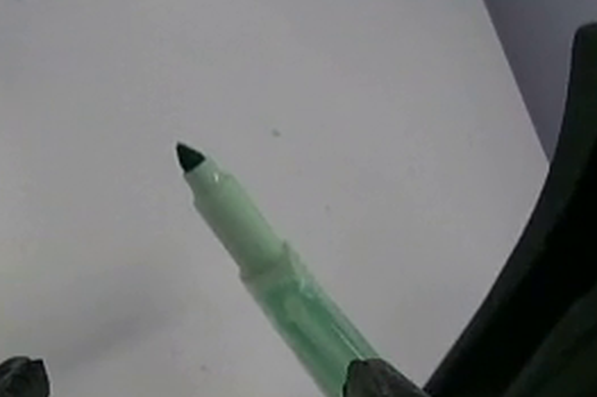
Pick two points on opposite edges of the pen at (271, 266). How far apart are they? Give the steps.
Actual span ≈ 1.3 cm
Endpoints: (245, 287), (294, 250)
Span in the image = √((294 - 245)² + (287 - 250)²) = 61 px
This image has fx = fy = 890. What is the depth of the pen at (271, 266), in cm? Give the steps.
Distance from the camera = focal length · actual span / span in the image = 890 · 1.3 / 61 = 19.0 cm
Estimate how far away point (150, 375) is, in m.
0.319
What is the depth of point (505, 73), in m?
0.631
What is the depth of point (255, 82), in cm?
41.4
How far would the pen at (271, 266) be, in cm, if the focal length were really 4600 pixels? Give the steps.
Distance from the camera = focal length · actual span / span in the image = 4600 · 1.3 / 61 = 98.0 cm
